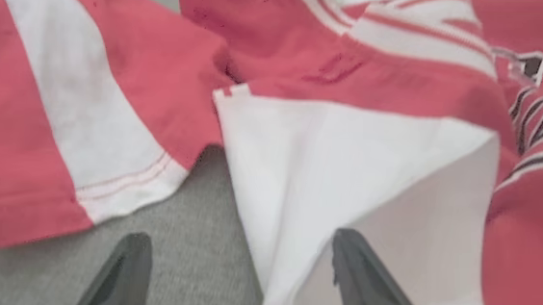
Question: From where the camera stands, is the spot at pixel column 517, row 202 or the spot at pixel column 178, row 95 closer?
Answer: The spot at pixel column 517, row 202

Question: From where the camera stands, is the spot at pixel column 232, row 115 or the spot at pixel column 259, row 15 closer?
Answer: The spot at pixel column 232, row 115

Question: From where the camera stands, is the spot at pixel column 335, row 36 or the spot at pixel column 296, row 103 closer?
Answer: The spot at pixel column 296, row 103

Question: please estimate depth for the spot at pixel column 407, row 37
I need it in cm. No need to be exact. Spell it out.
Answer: Twenty centimetres

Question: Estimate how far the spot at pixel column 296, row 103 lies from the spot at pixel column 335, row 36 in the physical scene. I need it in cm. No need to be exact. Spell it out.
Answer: Six centimetres

